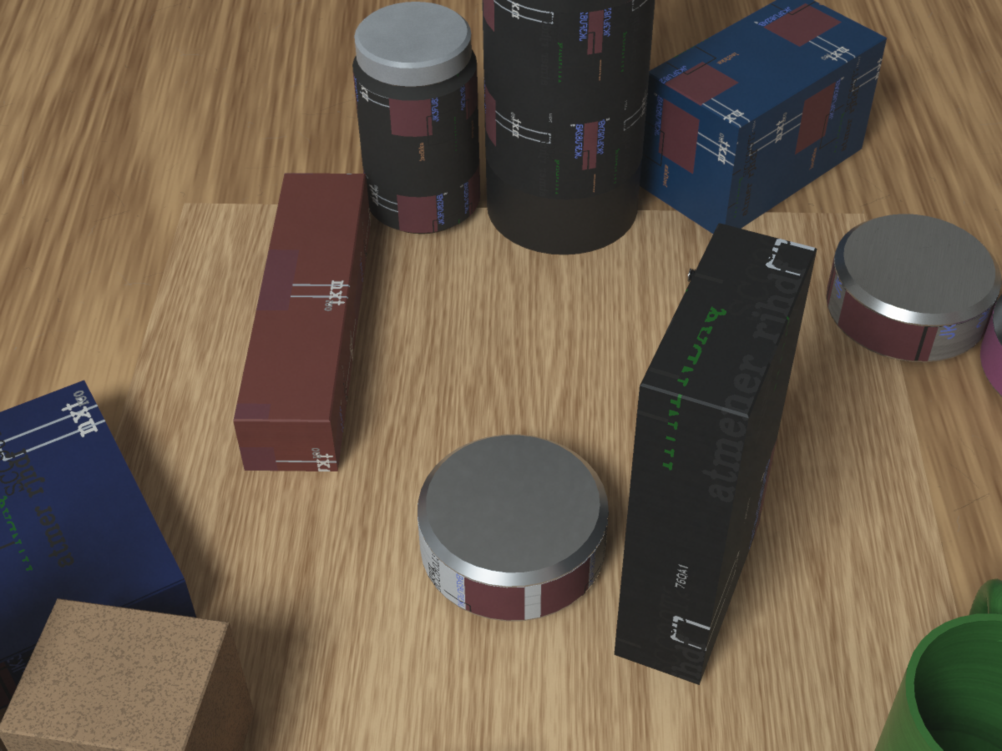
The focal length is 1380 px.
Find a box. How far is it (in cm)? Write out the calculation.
Pixel: (758, 111)
Edges: (640, 185), (874, 31)
Size in pixels = √((874 − 640)² + (185 − 31)²) = 280 px
Actual size ≈ 15.7 cm
Distance from the camera = focal length × actual size ÷ size in pixels = 1380 × 15.7 ÷ 280 = 77.4 cm
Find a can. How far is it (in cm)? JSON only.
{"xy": [913, 288], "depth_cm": 70.0}
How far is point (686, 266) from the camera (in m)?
0.765
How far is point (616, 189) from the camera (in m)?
0.750
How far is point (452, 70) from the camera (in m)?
0.711
